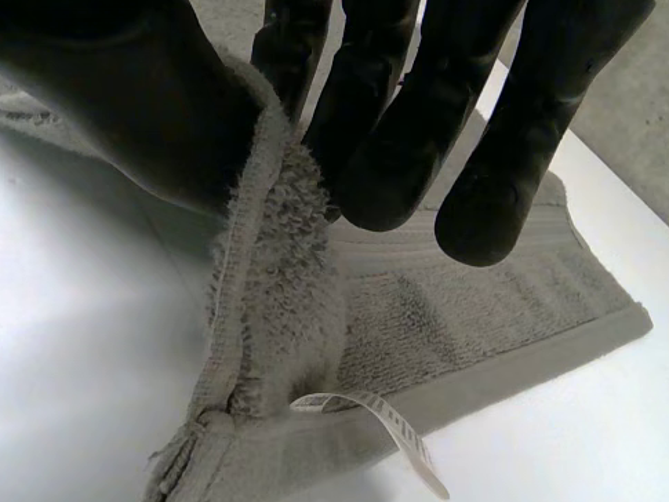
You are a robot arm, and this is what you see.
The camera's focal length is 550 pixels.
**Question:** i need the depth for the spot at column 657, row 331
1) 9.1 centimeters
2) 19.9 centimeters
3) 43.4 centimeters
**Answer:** 3

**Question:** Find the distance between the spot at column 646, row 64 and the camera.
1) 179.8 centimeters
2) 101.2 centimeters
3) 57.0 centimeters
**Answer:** 3

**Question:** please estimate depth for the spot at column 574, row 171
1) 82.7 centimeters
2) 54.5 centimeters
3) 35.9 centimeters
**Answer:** 2

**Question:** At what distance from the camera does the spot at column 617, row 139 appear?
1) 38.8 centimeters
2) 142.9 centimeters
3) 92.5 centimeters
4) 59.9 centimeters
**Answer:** 4

